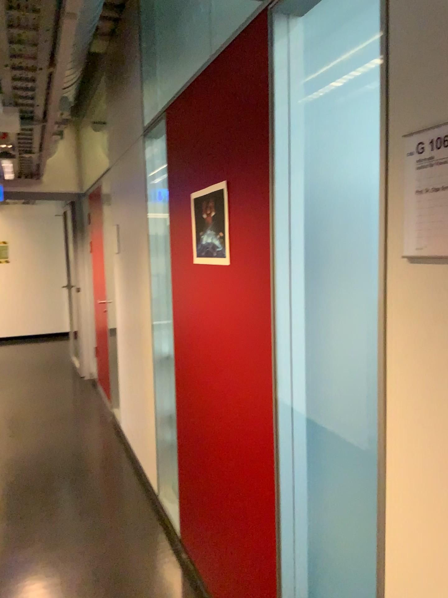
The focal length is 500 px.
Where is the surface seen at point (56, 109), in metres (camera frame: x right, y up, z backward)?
(-1.01, 1.11, -3.02)

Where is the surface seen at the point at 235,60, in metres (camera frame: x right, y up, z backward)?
(0.04, 0.69, -1.50)

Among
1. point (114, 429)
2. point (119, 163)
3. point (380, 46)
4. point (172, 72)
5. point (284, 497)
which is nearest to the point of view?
point (380, 46)

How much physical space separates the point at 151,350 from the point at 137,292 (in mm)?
566

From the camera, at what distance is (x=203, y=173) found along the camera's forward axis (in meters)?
1.82

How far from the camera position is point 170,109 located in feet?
7.02

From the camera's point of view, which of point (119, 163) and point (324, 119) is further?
point (119, 163)

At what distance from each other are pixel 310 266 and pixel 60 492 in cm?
253

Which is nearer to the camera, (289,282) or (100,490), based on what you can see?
(289,282)

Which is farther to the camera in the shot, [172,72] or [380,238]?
[172,72]

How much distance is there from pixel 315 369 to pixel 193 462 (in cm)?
105

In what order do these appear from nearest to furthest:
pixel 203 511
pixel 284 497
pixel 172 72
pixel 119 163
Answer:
1. pixel 284 497
2. pixel 203 511
3. pixel 172 72
4. pixel 119 163

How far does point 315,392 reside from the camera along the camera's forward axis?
1.39m

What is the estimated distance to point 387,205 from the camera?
0.90 m

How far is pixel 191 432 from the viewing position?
85.9 inches

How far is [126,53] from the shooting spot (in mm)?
3434

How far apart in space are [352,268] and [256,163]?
1.44 ft

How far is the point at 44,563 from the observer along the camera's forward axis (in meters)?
2.42

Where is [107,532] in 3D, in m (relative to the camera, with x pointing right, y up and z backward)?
(-0.62, -1.29, -2.68)

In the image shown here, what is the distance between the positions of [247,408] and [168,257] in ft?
4.21

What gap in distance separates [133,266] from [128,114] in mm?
1022

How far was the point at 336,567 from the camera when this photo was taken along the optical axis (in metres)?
1.32

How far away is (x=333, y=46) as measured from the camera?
121 centimetres
